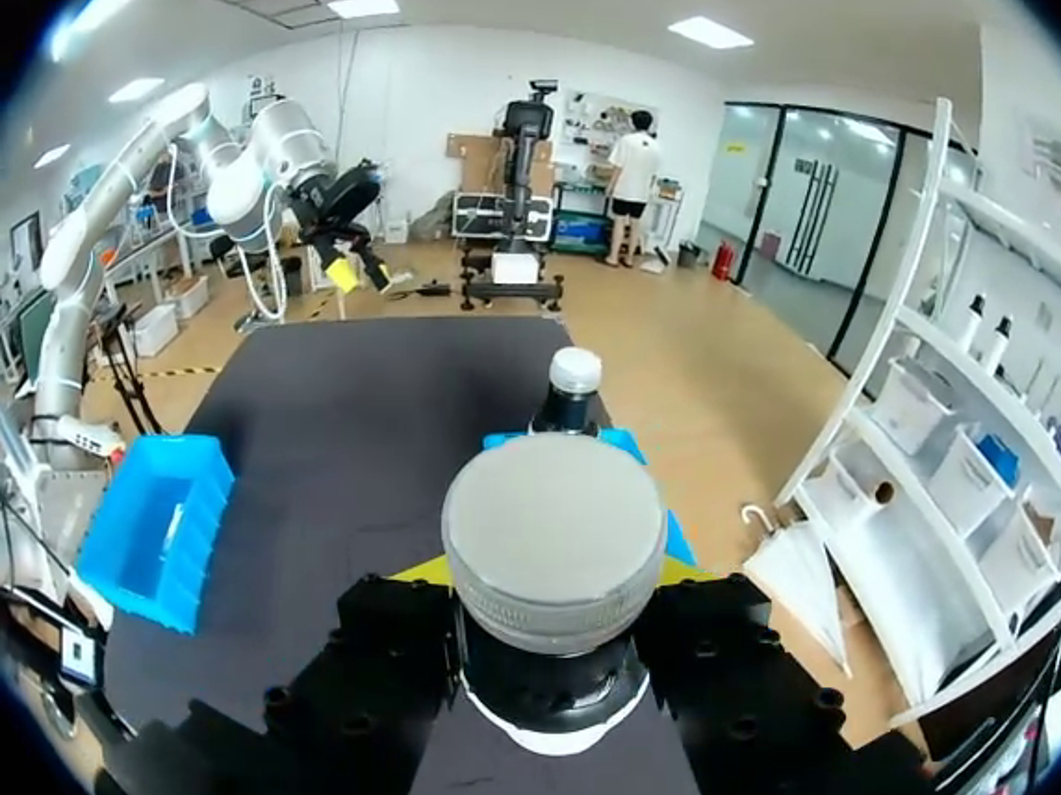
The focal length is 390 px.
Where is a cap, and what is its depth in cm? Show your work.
Location: (575, 373)
Edge pixels: (549, 370), (601, 370)
Size in pixels = 601 − 549 = 52 px
Actual size ≈ 4.0 cm
Distance = focal length × actual size ÷ size in pixels = 390 × 4.0 ÷ 52 = 30.0 cm
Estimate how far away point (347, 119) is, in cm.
264.8
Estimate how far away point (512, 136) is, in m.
2.007
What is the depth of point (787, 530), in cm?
127.0
